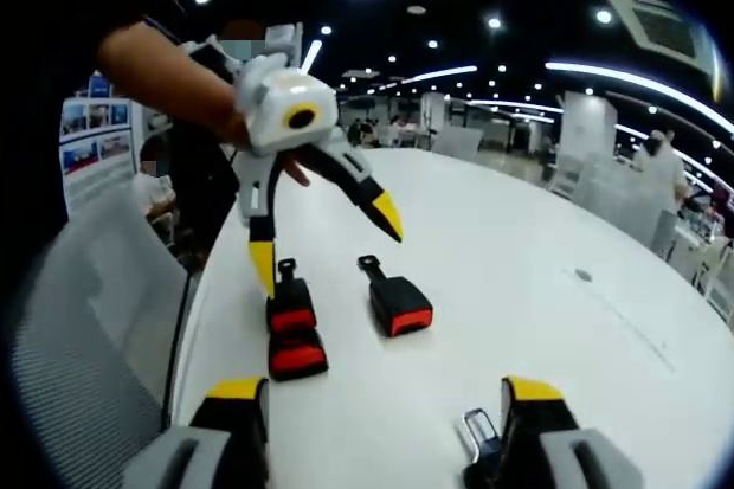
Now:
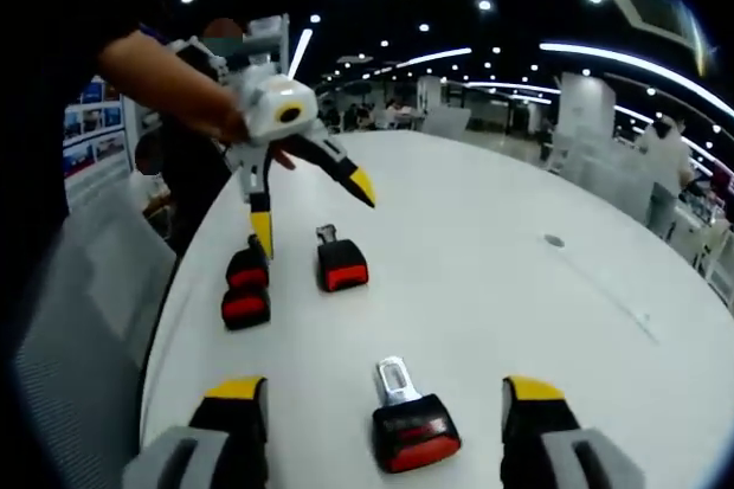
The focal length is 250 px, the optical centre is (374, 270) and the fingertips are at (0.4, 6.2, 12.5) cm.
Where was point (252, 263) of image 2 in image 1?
[296, 299]
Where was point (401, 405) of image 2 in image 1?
[485, 456]
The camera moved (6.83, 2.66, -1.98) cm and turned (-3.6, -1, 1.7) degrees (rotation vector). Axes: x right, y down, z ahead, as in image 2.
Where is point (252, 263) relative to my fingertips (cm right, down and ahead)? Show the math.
Match in image 1: (296, 299)
Lens distortion: too large to triangulate
Estimated depth: about 26.6 cm
Right of the camera: about -14.2 cm
Down from the camera: about -0.8 cm
From the fingertips = (right, down, depth) - fingertips = (-14.2, -0.8, 26.6) - (0.4, 6.2, 12.5) = (-14.6, -7.0, 14.1) cm
If I closed now, would that point be between the fingertips? no
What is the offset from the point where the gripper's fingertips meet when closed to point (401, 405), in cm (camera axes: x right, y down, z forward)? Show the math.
Match in image 1: (485, 456)
Lens distortion: too large to triangulate
Estimated depth: about 14.4 cm
Right of the camera: about 1.8 cm
Down from the camera: about 8.7 cm
From the fingertips = (right, down, depth) - fingertips = (1.8, 8.7, 14.4) - (0.4, 6.2, 12.5) = (1.4, 2.5, 1.9) cm
If I closed now, would that point be between the fingertips? no
